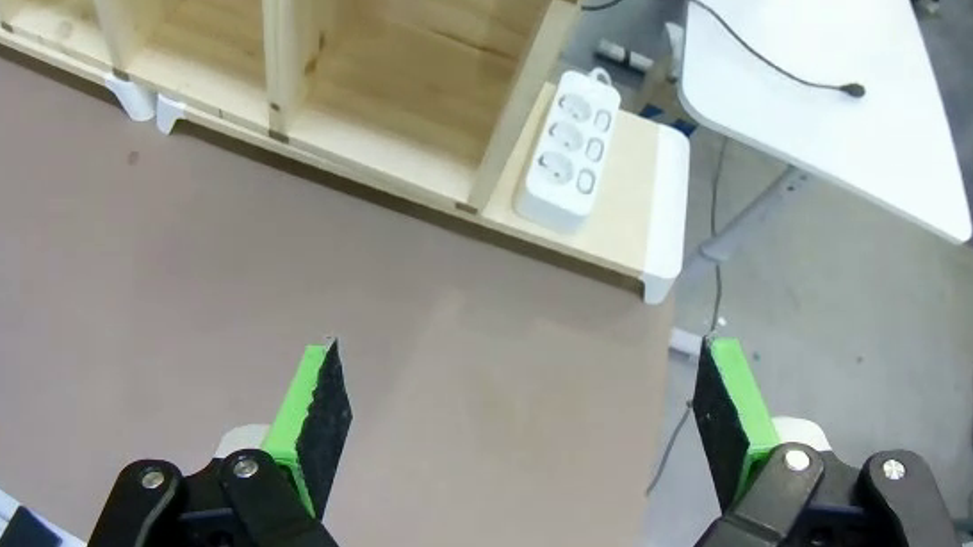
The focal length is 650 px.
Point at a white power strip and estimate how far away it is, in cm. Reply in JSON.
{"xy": [574, 154], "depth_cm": 63.7}
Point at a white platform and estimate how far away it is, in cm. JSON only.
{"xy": [663, 198], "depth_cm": 68.3}
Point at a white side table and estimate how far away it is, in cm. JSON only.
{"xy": [861, 148], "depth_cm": 94.9}
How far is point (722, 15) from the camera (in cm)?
104.2
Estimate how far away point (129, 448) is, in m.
0.453
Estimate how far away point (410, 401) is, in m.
0.547
